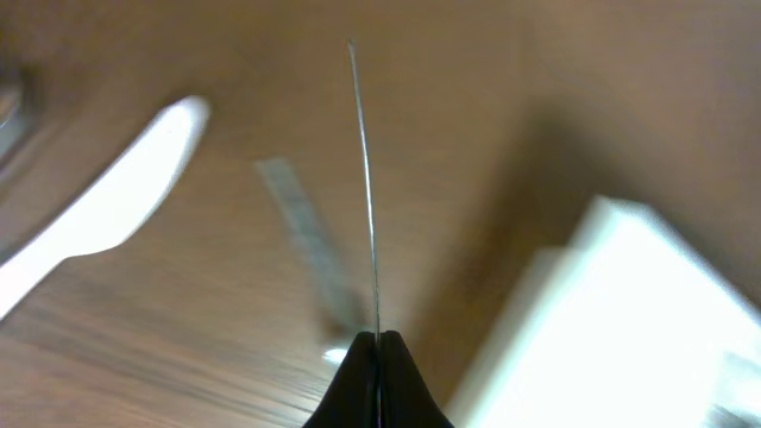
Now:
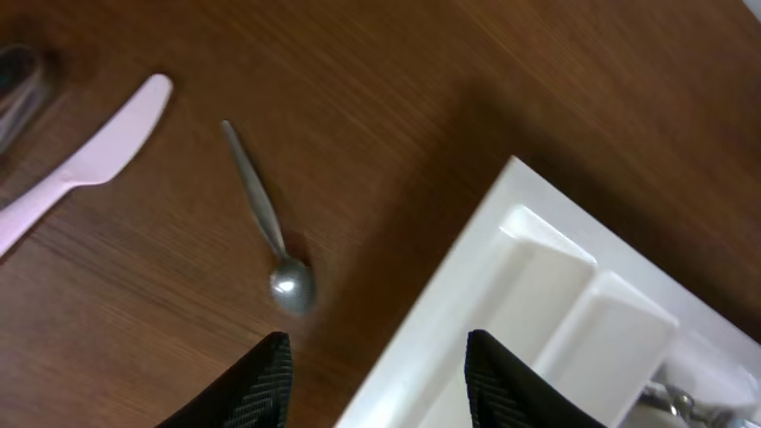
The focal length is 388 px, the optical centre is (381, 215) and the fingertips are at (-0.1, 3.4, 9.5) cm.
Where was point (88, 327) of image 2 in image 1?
out of view
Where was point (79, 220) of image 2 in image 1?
[78, 298]
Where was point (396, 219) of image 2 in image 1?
[463, 264]
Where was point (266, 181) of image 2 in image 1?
[320, 231]
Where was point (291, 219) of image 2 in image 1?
[350, 275]
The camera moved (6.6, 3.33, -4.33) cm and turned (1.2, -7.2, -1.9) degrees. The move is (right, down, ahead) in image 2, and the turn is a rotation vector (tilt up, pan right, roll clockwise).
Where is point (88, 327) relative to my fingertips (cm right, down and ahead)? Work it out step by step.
Same point in image 1: out of view, so can't triangulate
Depth ≈ 23.5 cm
Right of the camera ≈ -18.0 cm
Down from the camera ≈ 6.9 cm
From the fingertips = (right, down, depth) - fingertips = (-18.0, 6.9, 23.5) - (-0.1, 3.4, 9.5) = (-17.9, 3.5, 14.0) cm
Between the fingers? no
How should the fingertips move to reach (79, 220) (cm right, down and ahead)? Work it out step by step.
Same point in image 1: (78, 298)
Lens distortion: small
Corrected for the turn = (78, 298) rotated by (-1.2, 7.2, 1.9) degrees = (146, 291)
Parallax in y = 291 - 220 = 71 px
Pixels from centre = 291 - 215 = 76 px
Depth = (focal length × move down - pixels from centre × move ahead) / parallax = (388 × 3.33 - 76 × (-4.33)) / 71 = (1292.04 - (-329.08)) / 71 = 1621.12 / 71 = 22.8 cm
Right of the camera ≈ -18.1 cm
Down from the camera ≈ 0.3 cm
From the fingertips = (right, down, depth) - fingertips = (-18.1, 0.3, 22.8) - (-0.1, 3.4, 9.5) = (-18.0, -3.1, 13.3) cm
Between the fingers? no
